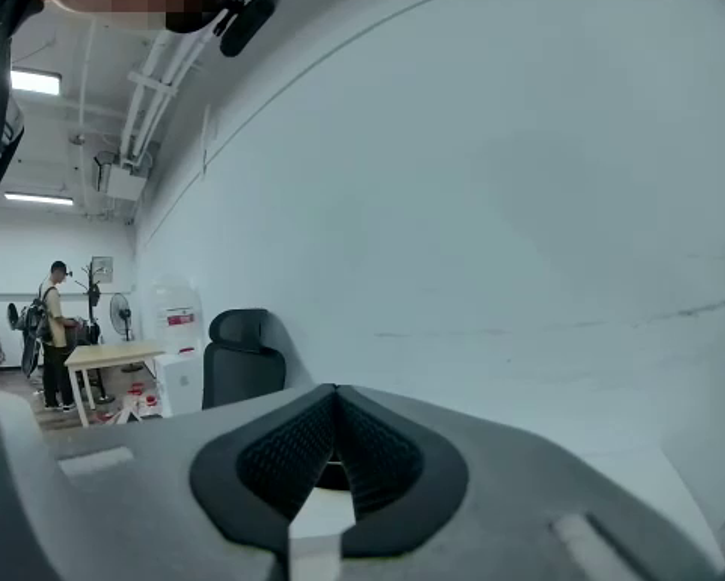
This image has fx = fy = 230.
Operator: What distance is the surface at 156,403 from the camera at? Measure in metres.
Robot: 1.222
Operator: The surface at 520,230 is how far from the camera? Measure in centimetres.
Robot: 42.4
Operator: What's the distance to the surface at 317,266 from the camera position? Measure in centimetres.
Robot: 72.0
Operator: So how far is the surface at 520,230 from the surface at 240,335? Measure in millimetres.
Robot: 967
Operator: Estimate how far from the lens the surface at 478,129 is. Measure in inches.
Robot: 17.3
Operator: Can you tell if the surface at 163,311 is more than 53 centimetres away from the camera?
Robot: Yes.
